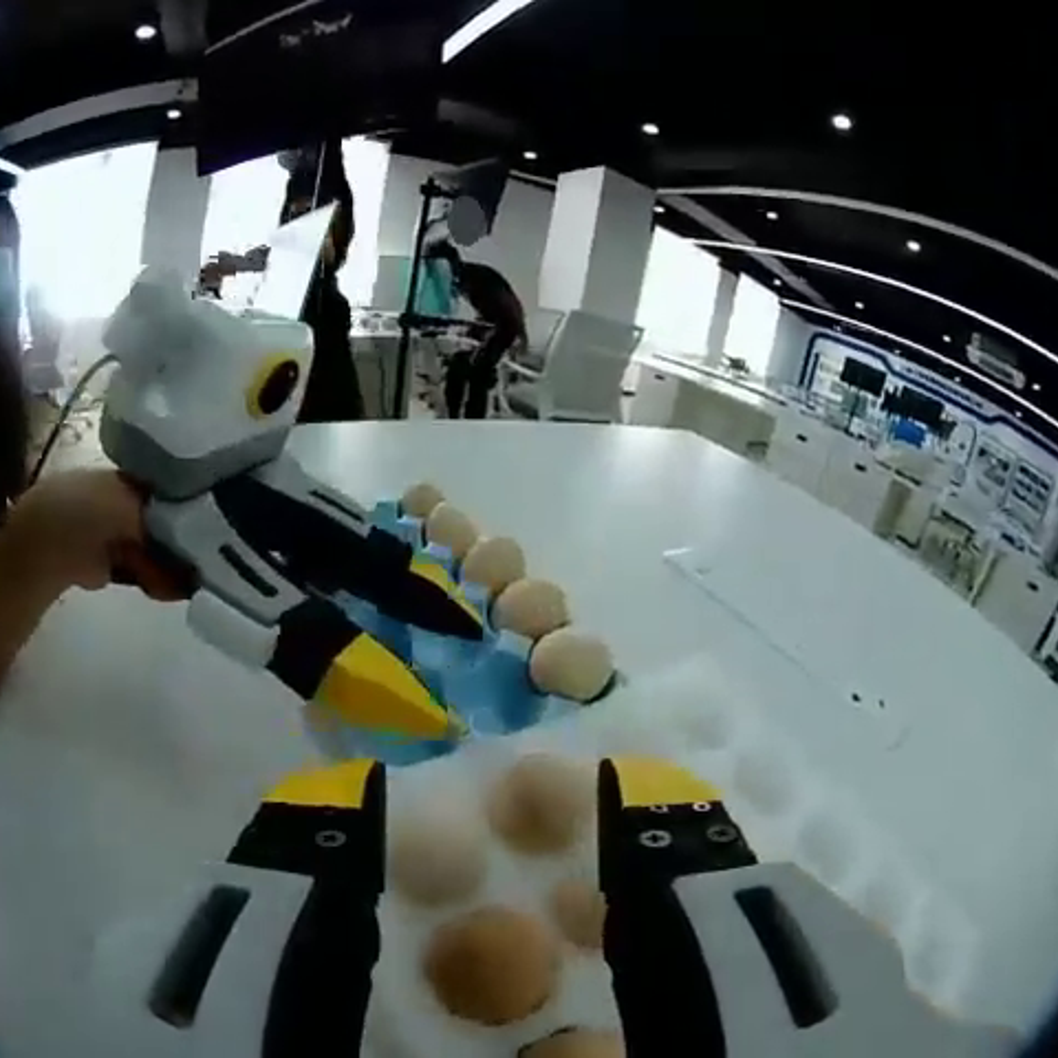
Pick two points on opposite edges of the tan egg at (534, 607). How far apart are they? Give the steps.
True span ≈ 4.2 cm
Opposite edges: (499, 596), (568, 619)
Apparent span = √((568 − 499)² + (619 − 596)²) = 73 px
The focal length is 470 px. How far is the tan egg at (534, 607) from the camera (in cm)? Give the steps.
Distance from the camera = focal length × true span ÷ apparent span = 470 × 4.2 ÷ 73 = 27.0 cm
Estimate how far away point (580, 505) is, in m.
0.52
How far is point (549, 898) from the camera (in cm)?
12.6
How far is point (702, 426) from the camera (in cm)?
301.8
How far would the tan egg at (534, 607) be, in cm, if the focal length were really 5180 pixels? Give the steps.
Distance from the camera = focal length × true span ÷ apparent span = 5180 × 4.2 ÷ 73 = 298.0 cm
